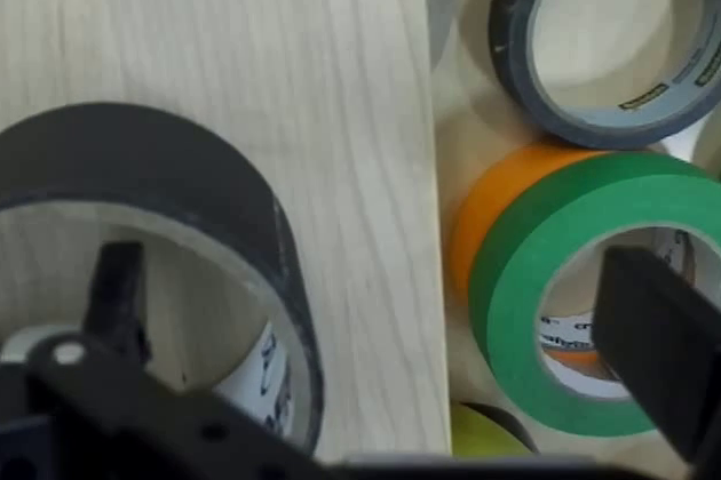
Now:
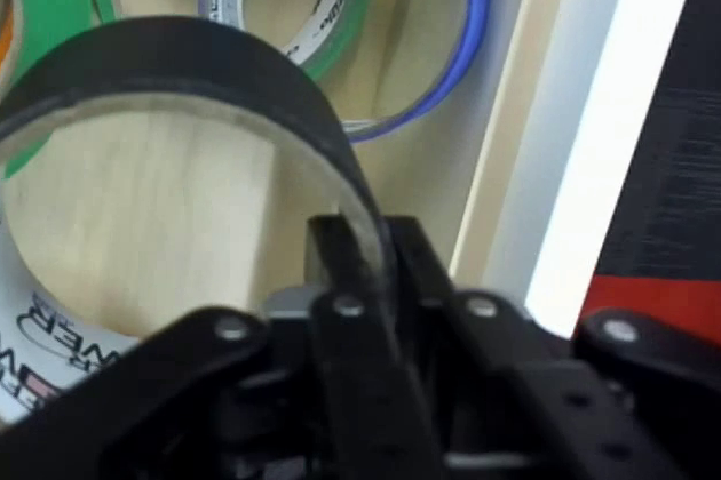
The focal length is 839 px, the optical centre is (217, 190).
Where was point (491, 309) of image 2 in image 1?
on the gripper
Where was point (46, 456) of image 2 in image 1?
on the gripper
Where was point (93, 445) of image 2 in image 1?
on the gripper
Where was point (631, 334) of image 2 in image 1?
on the gripper
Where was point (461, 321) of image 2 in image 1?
on the gripper
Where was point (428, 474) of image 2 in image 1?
on the gripper
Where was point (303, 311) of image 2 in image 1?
on the gripper
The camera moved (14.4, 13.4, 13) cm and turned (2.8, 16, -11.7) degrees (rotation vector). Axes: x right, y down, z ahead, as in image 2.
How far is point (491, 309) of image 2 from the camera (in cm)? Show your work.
In image 1: it moves with the camera, so can't triangulate
Depth by eye ~ 12.8 cm
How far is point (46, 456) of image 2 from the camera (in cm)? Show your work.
In image 1: it moves with the camera, so can't triangulate
Depth by eye ~ 9.4 cm
